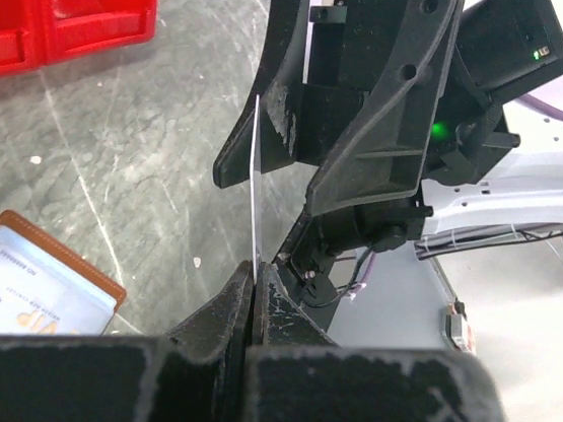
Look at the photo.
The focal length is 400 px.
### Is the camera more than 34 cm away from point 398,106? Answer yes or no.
No.

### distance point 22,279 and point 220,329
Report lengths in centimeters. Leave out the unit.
23

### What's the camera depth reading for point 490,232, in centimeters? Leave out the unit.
73

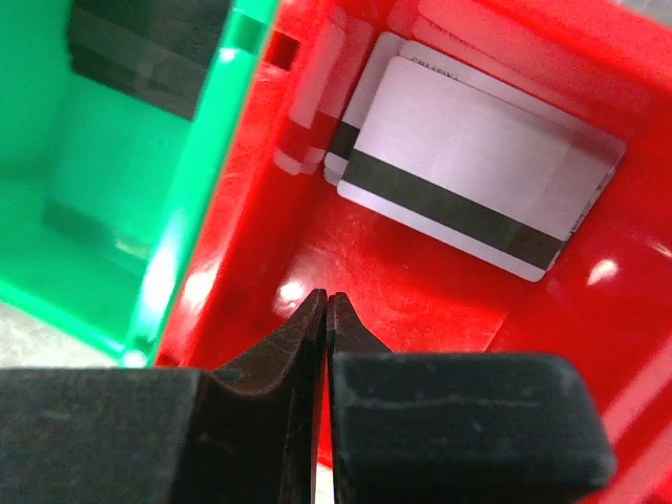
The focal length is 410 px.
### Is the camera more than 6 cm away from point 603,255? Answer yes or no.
Yes.

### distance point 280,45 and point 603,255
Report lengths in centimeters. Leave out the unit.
12

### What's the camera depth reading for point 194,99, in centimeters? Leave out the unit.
16

